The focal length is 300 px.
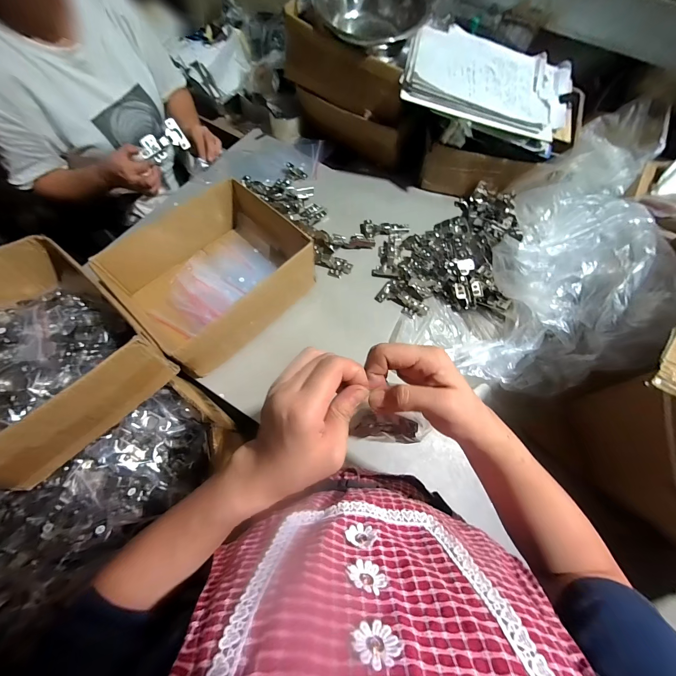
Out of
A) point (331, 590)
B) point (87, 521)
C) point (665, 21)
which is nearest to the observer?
point (331, 590)

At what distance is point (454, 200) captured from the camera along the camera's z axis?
0.79 metres

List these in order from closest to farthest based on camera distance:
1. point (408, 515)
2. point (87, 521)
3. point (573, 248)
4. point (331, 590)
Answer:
1. point (331, 590)
2. point (408, 515)
3. point (87, 521)
4. point (573, 248)

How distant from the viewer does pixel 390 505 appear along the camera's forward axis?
302 mm

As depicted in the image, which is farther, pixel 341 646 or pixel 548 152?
pixel 548 152

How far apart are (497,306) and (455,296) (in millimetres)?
89

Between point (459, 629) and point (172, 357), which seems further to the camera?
point (172, 357)

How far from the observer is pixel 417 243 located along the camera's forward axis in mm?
705

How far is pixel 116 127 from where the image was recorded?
0.71 meters

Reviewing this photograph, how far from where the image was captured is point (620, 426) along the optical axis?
49.1 cm

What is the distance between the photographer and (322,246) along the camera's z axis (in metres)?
0.70

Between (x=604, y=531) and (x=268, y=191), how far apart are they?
3.290ft

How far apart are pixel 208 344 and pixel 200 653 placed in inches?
15.83

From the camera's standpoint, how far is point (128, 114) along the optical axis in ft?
2.35

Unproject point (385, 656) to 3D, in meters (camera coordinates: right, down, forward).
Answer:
(0.028, 0.184, 0.172)

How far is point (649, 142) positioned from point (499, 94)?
38.8cm

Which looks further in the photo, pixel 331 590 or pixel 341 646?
pixel 331 590

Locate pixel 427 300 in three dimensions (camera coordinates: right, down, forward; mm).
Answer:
(195, -83, 651)

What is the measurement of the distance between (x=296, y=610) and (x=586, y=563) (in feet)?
0.96

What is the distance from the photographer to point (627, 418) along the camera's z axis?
476 millimetres

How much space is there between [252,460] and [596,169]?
0.97 meters

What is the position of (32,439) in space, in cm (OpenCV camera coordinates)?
(-37.6, 12.5, 36.7)

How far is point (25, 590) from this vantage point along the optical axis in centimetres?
40.2
